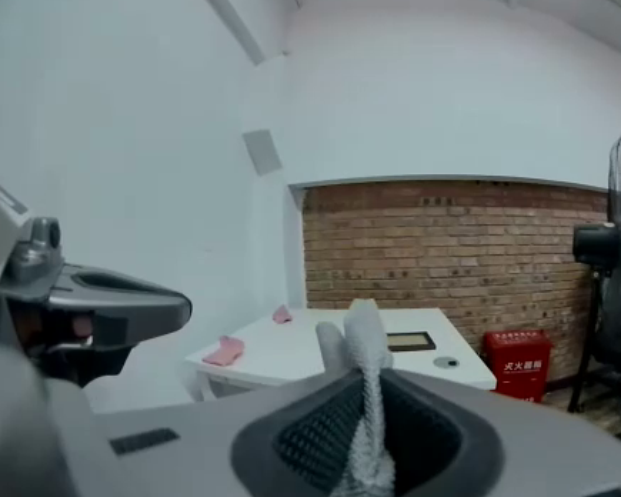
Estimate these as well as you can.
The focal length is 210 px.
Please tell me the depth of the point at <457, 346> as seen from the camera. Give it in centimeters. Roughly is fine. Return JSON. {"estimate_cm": 47}
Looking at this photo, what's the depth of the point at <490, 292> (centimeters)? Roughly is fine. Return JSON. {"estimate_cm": 92}
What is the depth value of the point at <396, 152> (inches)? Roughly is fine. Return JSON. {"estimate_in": 40}
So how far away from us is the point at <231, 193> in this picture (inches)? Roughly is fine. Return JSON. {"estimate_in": 40}
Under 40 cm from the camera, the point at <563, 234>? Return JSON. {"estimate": false}
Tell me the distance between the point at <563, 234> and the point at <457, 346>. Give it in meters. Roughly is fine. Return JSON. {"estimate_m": 1.23}
